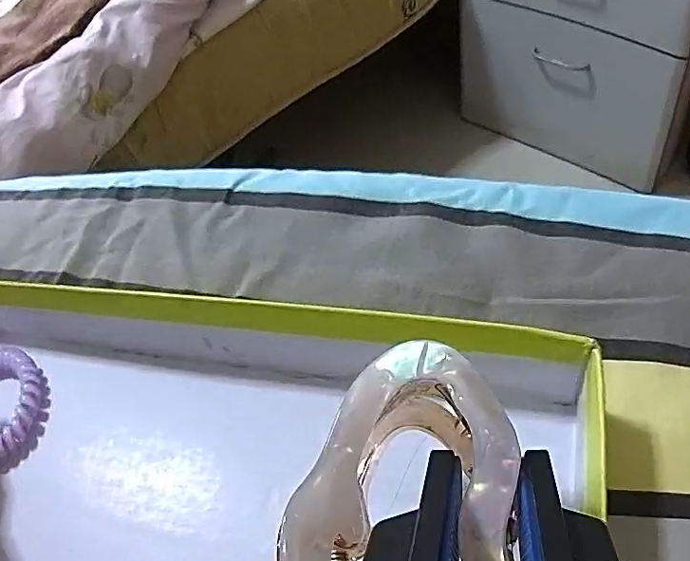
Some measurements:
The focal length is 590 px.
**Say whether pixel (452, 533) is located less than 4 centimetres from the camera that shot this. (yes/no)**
No

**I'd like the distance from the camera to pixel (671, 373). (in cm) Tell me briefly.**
That's 16.5 centimetres.

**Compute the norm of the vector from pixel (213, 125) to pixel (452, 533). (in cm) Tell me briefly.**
It's about 70.0 centimetres.

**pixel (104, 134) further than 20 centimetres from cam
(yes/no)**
Yes

